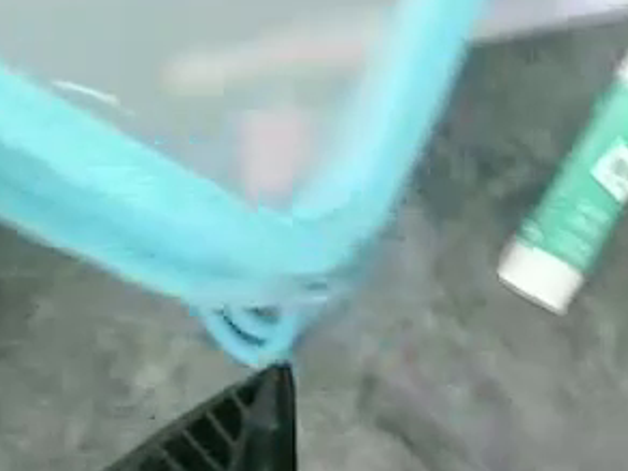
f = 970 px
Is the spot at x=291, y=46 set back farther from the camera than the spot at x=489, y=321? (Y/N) N
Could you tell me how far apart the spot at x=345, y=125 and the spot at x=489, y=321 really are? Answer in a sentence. The spot at x=345, y=125 and the spot at x=489, y=321 sit about 105 millimeters from each other.
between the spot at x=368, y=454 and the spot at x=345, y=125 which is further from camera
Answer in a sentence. Between the spot at x=368, y=454 and the spot at x=345, y=125, the more distant from the lens is the spot at x=368, y=454.
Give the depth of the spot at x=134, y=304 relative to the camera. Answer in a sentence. The spot at x=134, y=304 appears at a camera distance of 259 millimeters.
